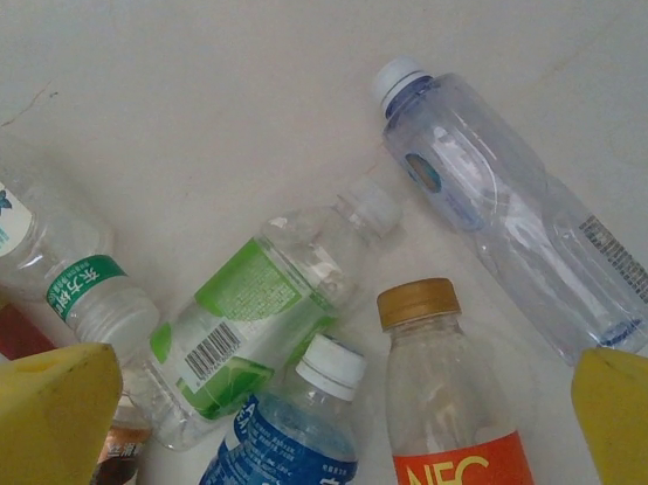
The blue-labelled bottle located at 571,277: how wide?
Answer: ~5.0 cm.
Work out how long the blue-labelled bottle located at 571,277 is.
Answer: ~17.9 cm.
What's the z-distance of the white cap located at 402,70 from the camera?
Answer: ~24.8 cm.
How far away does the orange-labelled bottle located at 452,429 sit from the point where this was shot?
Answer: ~19.2 cm.
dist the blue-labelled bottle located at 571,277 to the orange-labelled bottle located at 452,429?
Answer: ~8.3 cm.
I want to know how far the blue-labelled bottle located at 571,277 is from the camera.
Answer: ~20.0 cm.
